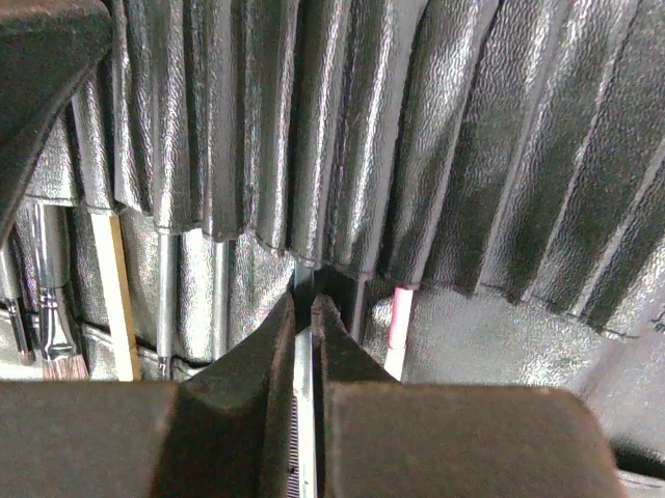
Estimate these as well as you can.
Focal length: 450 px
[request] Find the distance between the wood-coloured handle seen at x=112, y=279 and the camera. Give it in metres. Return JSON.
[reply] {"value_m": 0.154}
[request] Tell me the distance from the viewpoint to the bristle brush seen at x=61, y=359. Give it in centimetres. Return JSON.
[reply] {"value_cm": 18.4}
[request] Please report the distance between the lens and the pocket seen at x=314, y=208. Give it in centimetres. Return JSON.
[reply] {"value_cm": 11.8}
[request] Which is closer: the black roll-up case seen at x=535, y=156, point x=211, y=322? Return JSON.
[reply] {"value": "black roll-up case seen at x=535, y=156"}
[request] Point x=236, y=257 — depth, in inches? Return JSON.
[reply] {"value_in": 5.7}
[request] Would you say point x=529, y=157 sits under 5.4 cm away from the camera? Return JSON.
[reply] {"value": false}
